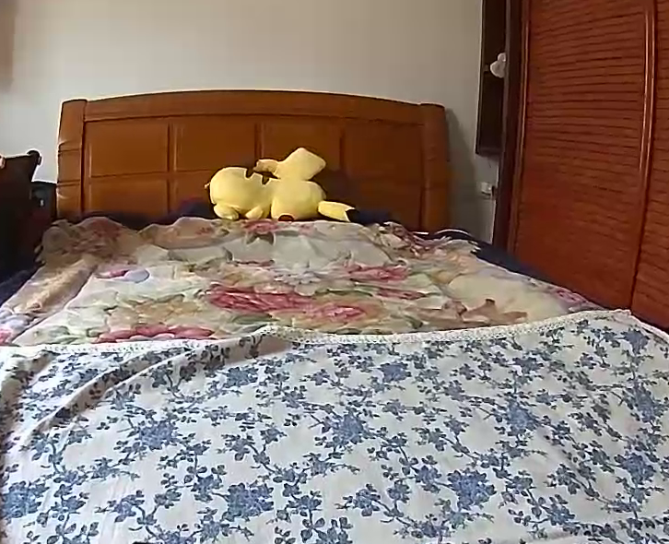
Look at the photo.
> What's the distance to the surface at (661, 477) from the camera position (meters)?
0.555 m
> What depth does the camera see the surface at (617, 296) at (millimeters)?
1321 mm
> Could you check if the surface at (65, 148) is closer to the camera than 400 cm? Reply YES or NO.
YES
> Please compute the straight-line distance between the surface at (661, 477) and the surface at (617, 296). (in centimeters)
85.4 cm
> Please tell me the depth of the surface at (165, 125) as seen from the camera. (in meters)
1.964 m
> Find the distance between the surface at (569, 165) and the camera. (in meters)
1.579 m
